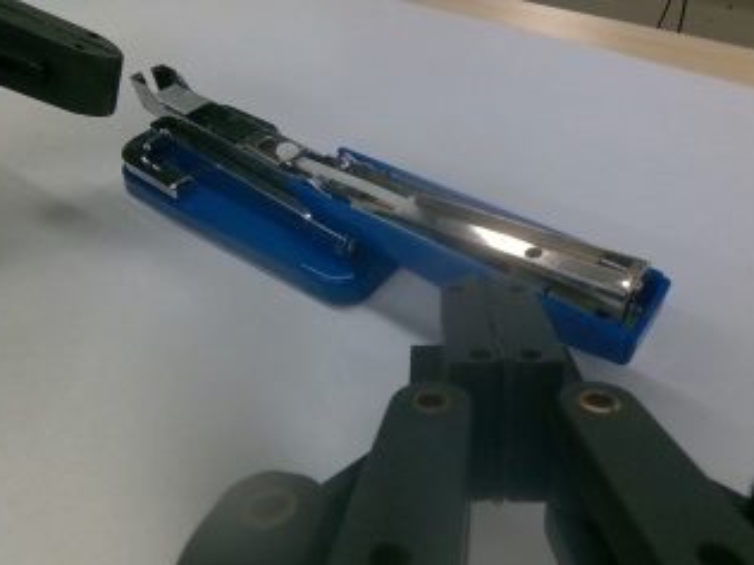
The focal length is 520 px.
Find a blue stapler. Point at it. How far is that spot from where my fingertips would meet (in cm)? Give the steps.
Where the fingertips would meet: pixel (476, 315), depth ≈ 11.2 cm
Blue stapler: pixel (332, 220), depth ≈ 16.4 cm
Ahead = object depth − fingertip depth = 16.4 − 11.2 = 5.2 cm
Right of the fingertips ≈ -4.1 cm
Down from the fingertips ≈ -2.7 cm
Total distance = √(ahead² + right² + down²) = √(5.2² + (-4.1)² + (-2.7)²) = 7.2 cm
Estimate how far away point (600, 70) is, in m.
0.276
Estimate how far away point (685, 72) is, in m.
0.270
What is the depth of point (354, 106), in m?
0.260
